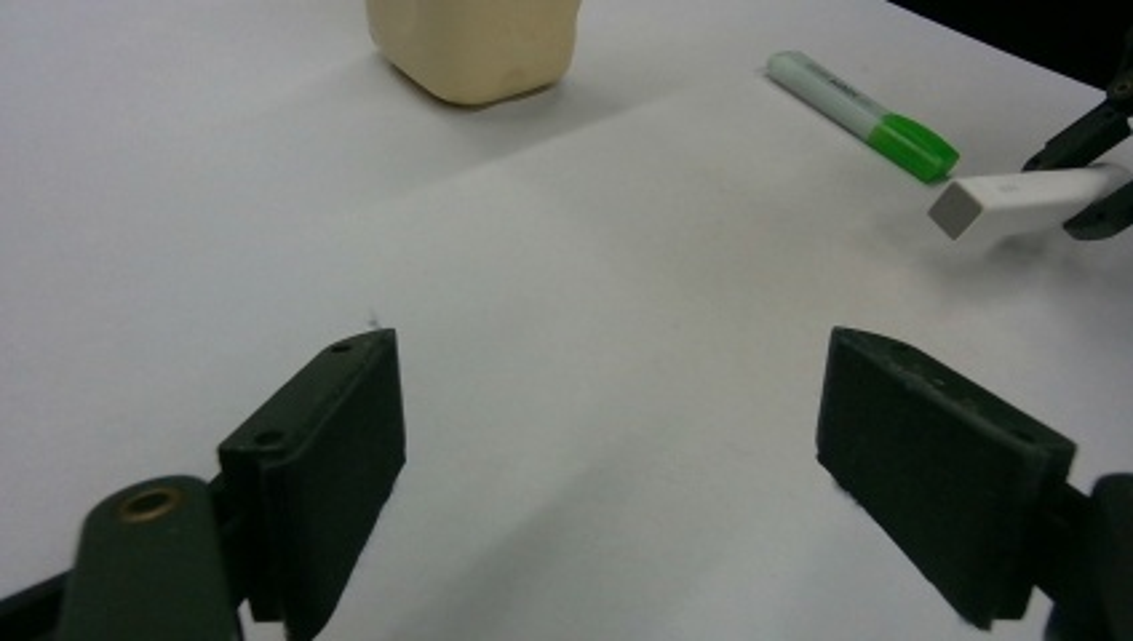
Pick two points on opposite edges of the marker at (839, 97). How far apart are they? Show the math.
Real size: about 12.0 cm
Opposite edges: (774, 54), (948, 170)
Apparent size = sqrt((948 - 774)^2 + (170 - 54)^2) = 209 px
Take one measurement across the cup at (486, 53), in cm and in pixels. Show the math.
Real size: about 9.0 cm
Opposite edges: (383, 53), (570, 53)
Apparent size = 570 - 383 = 187 px
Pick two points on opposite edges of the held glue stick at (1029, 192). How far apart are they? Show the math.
Real size: about 2.4 cm
Opposite edges: (1027, 171), (1033, 229)
Apparent size = sqrt((1033 - 1027)^2 + (229 - 171)^2) = 58 px
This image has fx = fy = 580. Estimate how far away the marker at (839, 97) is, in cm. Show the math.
Distance from the camera = focal length * real size / apparent size = 580 * 12.0 / 209 = 33.3 cm
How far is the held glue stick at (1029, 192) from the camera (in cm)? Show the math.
Distance from the camera = focal length * real size / apparent size = 580 * 2.4 / 58 = 24.0 cm
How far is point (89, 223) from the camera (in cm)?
19.4
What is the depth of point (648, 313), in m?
0.207
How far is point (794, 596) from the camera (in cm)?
14.8
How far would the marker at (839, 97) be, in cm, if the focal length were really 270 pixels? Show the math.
Distance from the camera = focal length * real size / apparent size = 270 * 12.0 / 209 = 15.5 cm
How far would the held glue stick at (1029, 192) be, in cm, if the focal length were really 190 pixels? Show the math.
Distance from the camera = focal length * real size / apparent size = 190 * 2.4 / 58 = 7.9 cm
